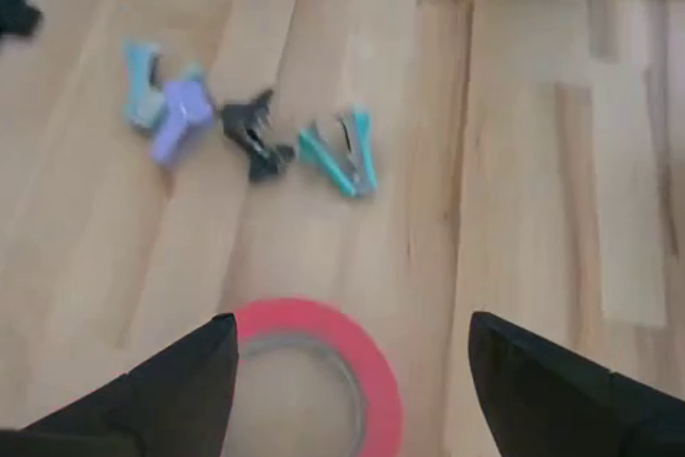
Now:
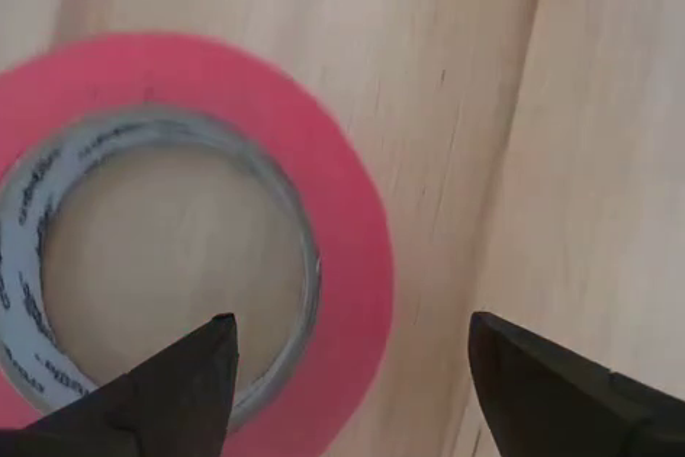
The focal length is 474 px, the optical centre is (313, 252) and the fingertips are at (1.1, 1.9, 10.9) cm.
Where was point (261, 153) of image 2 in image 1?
[331, 348]
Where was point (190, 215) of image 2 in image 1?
[290, 383]
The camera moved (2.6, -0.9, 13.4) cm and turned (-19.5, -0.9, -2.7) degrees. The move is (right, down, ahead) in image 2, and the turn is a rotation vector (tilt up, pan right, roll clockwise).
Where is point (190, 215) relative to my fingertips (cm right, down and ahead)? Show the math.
In image 1: (290, 383)
Lens distortion: small
Without the rotation = (290, 383) rotated by (19.5, 0.9, 2.7) degrees = (296, 217)
Parallax in x = 296 − 190 = 106 px
Pixels from centre = 296 − 313 = -17 px
Depth = (focal length × move right − pixels from centre × move ahead) ÷ parallax = (474 × 2.6 − (-17) × 13.4) ÷ 106 = (1232.4 − (-227.8)) ÷ 106 = 1460.2 ÷ 106 = 13.8 cm
Right of the camera = (x − centre x) × depth ÷ focal length = (190 − 313) × 13.8 ÷ 474 = -3.6 cm
Down from the camera = (y − centre y) × depth ÷ focal length = (215 − 252) × 13.8 ÷ 474 = -1.1 cm
Offset = (right, down, depth) − fingertips = (-3.6, -1.1, 13.8) − (1.1, 1.9, 10.9) = (-4.7, -3.0, 2.9) cm
Would the fingertips close on that exact spot? no
